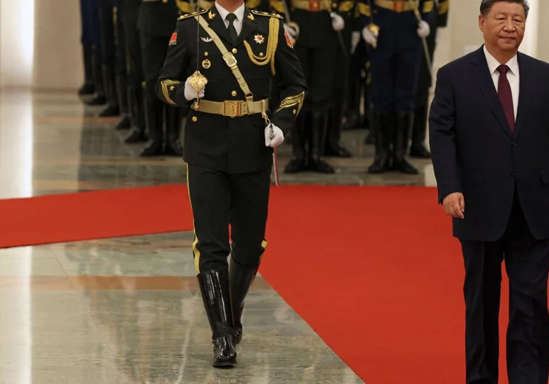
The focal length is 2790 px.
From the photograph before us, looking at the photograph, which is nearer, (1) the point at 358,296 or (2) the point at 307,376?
(2) the point at 307,376

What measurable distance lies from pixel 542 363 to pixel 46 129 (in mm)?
18017

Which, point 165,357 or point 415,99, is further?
point 415,99

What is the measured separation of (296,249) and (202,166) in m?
4.68

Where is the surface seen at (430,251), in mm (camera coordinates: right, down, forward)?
(858, 327, 15302)

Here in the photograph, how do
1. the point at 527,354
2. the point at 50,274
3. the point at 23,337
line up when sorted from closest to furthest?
the point at 527,354 → the point at 23,337 → the point at 50,274

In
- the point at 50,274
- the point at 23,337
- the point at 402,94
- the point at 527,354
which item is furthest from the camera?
the point at 402,94

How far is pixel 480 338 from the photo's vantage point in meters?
9.34

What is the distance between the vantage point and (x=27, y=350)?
10.9 meters

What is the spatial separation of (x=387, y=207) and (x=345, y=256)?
11.3ft

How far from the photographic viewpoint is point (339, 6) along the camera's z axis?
70.6 ft

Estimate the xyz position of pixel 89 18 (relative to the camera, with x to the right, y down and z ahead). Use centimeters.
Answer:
(-217, -204, 3273)

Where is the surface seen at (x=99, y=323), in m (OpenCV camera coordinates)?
(-0.74, 0.56, 11.81)

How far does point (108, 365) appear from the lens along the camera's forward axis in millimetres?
10501

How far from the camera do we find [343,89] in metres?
22.9

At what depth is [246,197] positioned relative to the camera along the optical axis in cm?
1072

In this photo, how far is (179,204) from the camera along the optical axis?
18.3 m

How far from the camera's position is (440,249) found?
15.4 m

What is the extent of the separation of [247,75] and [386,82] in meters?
10.5

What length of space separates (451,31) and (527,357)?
27.5m

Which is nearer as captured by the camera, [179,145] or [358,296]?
[358,296]

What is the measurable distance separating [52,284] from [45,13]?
2346cm

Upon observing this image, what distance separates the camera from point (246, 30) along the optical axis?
420 inches
